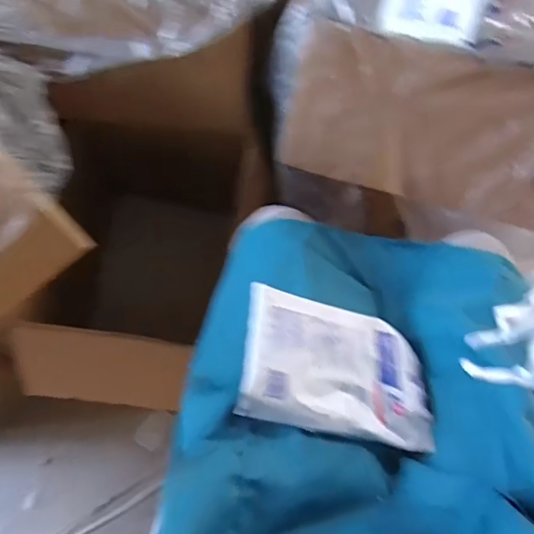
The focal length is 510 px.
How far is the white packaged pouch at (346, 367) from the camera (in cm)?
49.2
